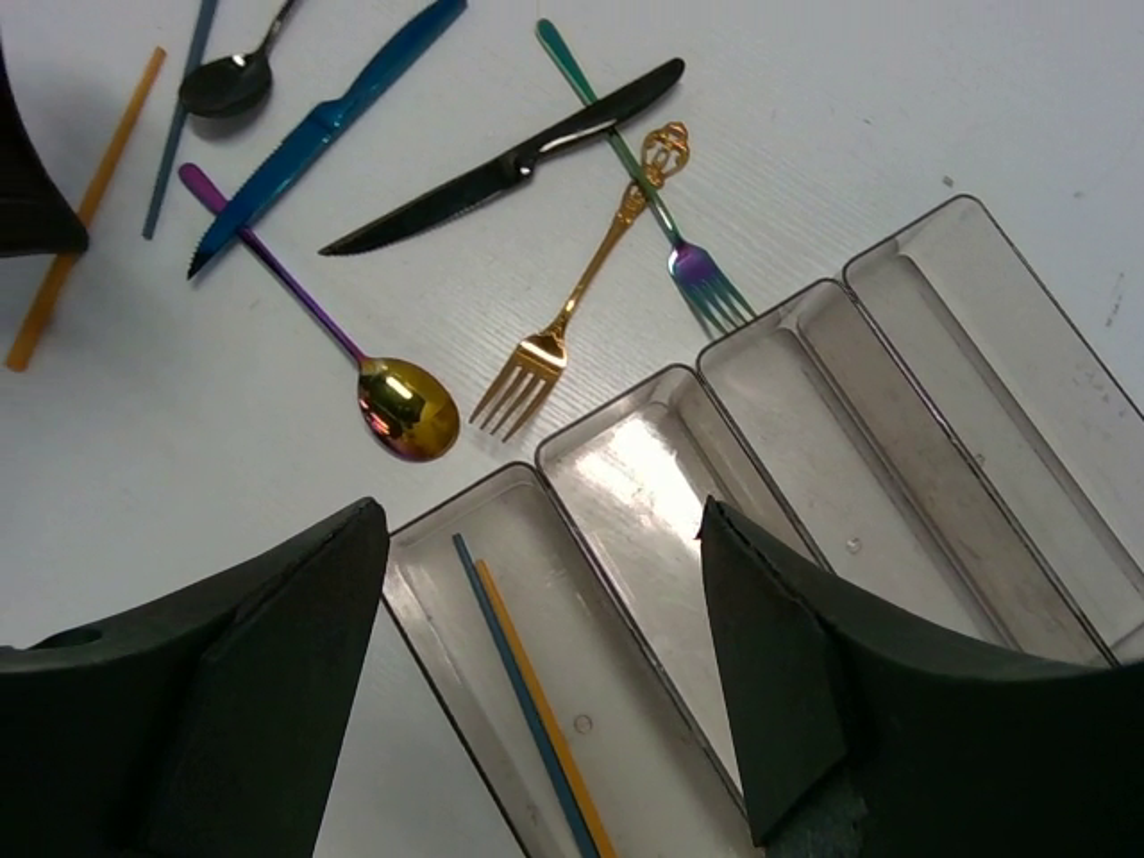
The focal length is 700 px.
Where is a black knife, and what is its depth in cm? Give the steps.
Location: (510, 168)
Opposite edges: (348, 255), (680, 76)
Apparent size = sqrt((680 - 348)**2 + (255 - 76)**2) = 377 px
True size ~ 20.2 cm
Distance = focal length * true size / apparent size = 700 * 20.2 / 377 = 37.5 cm
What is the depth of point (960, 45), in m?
0.396
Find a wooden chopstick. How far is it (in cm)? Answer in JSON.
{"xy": [45, 299], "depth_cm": 35.0}
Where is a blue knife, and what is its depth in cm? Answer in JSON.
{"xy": [331, 117], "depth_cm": 36.9}
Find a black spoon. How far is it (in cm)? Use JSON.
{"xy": [224, 88], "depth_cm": 35.7}
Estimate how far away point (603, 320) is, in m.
0.359
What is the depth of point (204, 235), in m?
0.352
